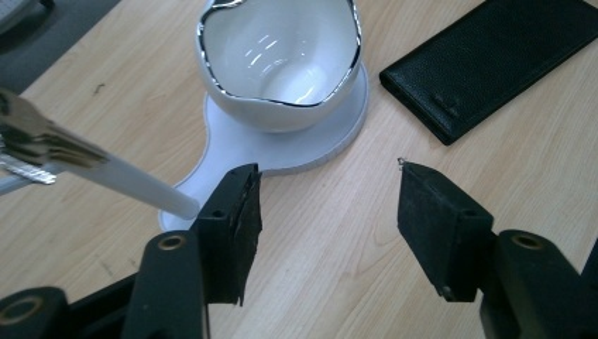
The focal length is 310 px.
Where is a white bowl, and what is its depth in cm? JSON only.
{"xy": [279, 45], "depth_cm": 30.2}
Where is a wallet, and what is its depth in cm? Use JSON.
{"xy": [484, 60], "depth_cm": 27.8}
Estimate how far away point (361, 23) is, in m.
0.339
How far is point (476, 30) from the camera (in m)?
0.291
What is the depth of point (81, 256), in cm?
29.1
